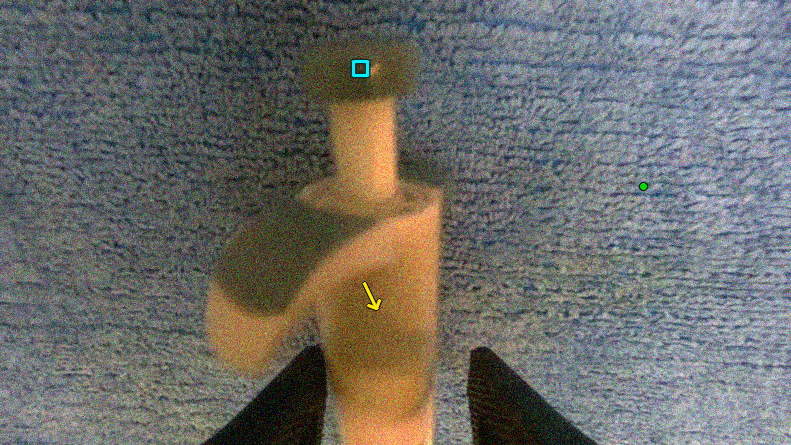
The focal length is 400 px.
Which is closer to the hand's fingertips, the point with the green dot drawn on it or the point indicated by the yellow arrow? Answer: Nearer: the point indicated by the yellow arrow
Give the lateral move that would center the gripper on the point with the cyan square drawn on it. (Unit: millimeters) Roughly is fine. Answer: 7 mm left.
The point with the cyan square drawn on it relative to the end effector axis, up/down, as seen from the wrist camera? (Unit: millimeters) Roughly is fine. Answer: Looks like 67 mm up.
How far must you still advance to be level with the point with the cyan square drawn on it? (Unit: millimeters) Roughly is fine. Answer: 17 mm or so.
